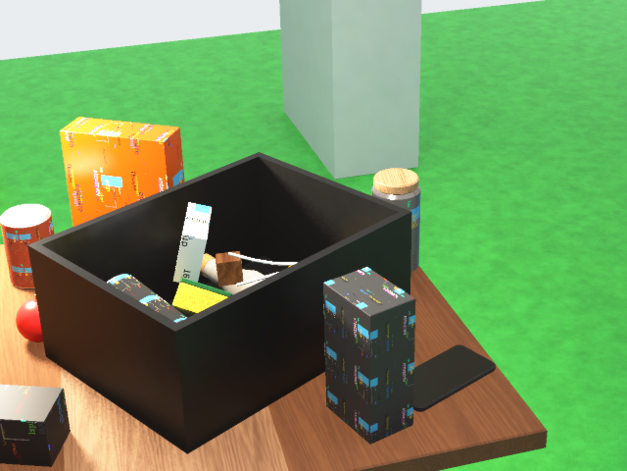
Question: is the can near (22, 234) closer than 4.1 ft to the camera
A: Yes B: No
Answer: B

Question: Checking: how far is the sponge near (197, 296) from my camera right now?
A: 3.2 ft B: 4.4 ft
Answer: B

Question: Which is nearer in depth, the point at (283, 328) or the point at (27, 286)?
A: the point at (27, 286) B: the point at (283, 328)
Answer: B

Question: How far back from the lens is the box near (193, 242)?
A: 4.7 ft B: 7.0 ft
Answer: A

